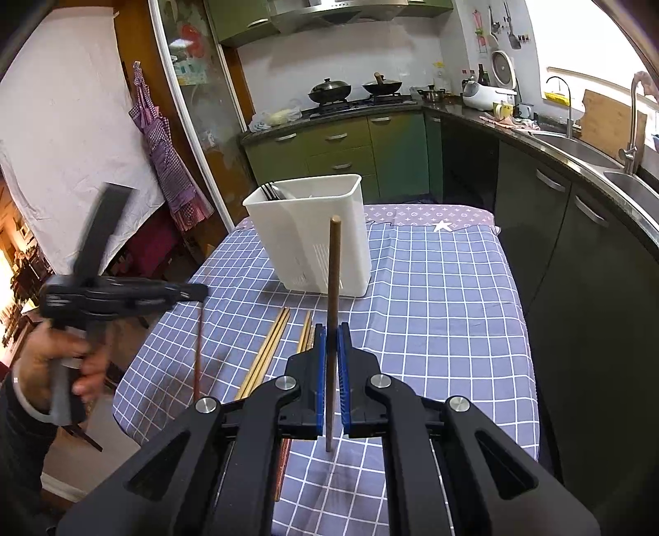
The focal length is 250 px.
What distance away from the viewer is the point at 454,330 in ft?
0.911

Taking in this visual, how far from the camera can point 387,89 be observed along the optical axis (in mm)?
1430

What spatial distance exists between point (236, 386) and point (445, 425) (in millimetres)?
288

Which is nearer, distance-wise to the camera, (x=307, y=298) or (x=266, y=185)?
(x=266, y=185)

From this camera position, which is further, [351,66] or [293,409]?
[351,66]

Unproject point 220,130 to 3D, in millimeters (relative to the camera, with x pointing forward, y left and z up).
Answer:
(1319, 669, 887)

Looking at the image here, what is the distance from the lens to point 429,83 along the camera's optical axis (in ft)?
5.313

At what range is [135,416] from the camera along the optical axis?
0.256 meters

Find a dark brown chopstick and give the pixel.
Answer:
[333,264]

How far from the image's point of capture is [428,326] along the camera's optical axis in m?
0.293

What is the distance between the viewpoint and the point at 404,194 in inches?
72.48

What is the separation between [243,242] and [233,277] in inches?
4.82

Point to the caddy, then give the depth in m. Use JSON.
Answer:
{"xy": [317, 231], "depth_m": 0.289}

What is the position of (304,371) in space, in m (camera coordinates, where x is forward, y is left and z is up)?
(0.090, 0.008, -0.037)

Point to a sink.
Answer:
[593,152]

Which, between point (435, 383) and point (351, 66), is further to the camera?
point (351, 66)

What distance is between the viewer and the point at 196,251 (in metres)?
1.562

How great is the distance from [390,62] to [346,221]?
217.6 centimetres

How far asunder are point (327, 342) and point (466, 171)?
4.317 ft

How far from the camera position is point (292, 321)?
350 mm
